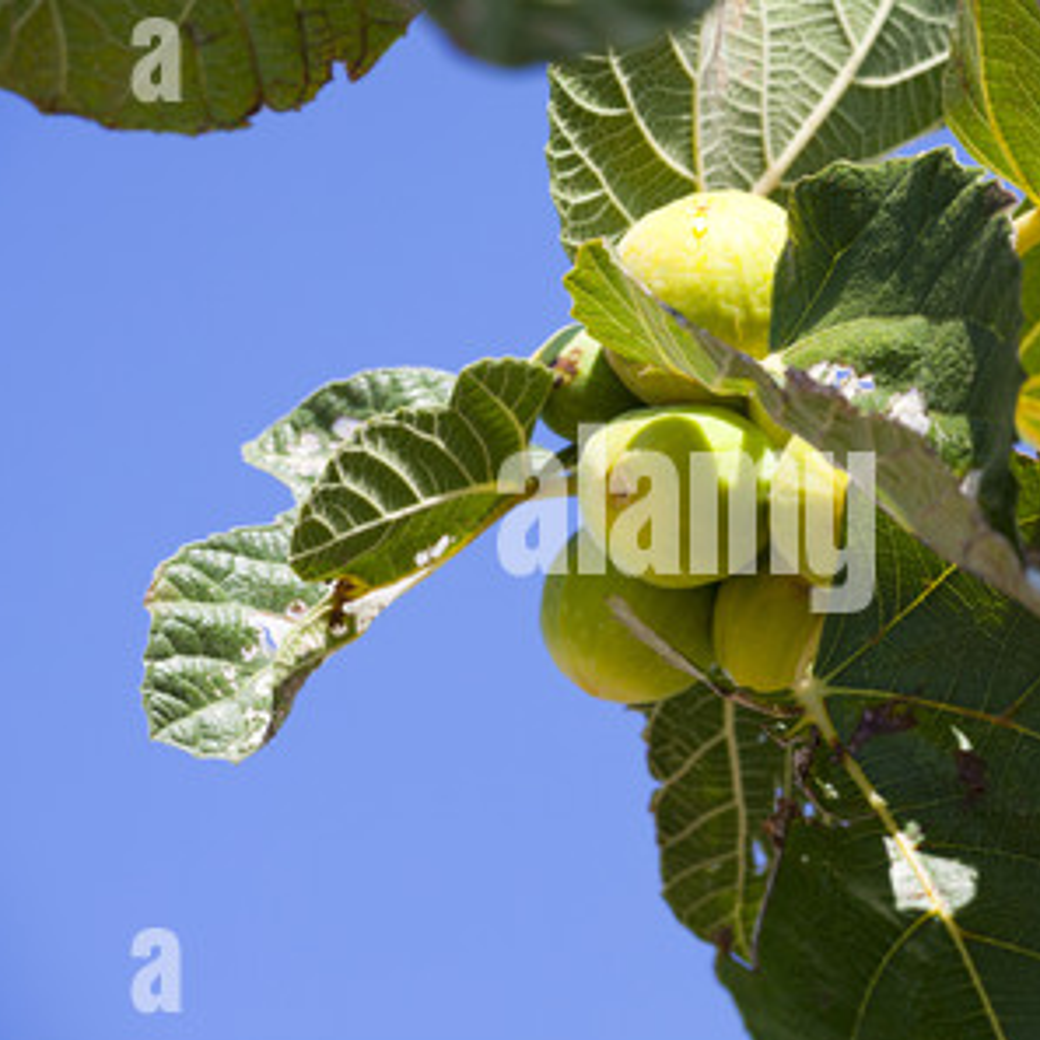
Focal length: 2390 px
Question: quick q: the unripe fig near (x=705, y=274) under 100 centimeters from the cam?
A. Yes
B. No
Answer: A. Yes

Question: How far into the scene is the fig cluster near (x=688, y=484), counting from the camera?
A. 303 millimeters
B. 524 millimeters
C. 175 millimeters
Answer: B. 524 millimeters

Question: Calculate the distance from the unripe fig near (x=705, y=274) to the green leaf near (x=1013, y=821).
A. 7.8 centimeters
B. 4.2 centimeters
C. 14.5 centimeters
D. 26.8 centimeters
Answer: C. 14.5 centimeters

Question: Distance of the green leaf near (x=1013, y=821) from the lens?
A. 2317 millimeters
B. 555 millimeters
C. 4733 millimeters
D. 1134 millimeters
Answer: B. 555 millimeters

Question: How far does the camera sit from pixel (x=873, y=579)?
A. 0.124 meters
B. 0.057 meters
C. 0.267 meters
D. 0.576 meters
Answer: D. 0.576 meters

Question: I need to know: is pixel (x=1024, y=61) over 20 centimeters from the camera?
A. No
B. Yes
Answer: B. Yes

